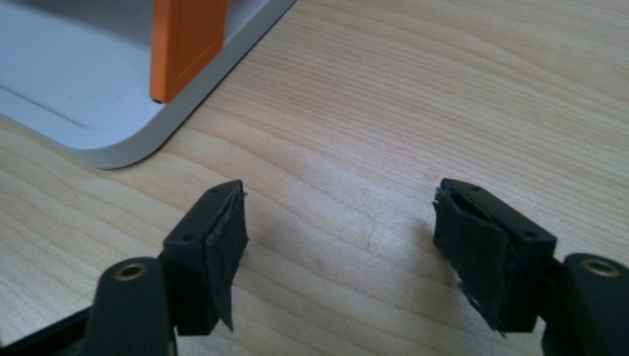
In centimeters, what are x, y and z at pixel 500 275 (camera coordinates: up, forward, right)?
(-2.0, 6.6, 3.8)

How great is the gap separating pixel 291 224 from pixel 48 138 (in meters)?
0.097

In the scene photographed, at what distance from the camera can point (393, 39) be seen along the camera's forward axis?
0.517 ft

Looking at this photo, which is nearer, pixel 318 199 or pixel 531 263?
pixel 531 263

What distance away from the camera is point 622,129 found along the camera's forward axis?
0.125m

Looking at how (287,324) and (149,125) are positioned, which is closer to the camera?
(287,324)

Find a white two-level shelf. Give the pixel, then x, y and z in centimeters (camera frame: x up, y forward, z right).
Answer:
(82, 117), at (2.3, 12.3, -8.9)

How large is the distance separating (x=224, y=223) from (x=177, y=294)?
0.69 inches

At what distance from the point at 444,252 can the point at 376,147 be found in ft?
0.152

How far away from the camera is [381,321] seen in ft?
0.312

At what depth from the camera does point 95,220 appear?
115mm

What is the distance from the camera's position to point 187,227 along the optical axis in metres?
0.068

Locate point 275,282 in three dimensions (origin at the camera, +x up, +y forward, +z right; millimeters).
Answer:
(-33, 102, -12)

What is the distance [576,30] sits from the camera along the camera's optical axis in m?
0.155

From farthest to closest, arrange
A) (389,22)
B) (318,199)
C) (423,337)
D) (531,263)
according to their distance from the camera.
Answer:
(389,22) → (318,199) → (423,337) → (531,263)

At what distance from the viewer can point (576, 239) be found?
10.5cm

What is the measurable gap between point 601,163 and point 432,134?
0.061m

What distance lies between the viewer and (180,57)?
0.119m
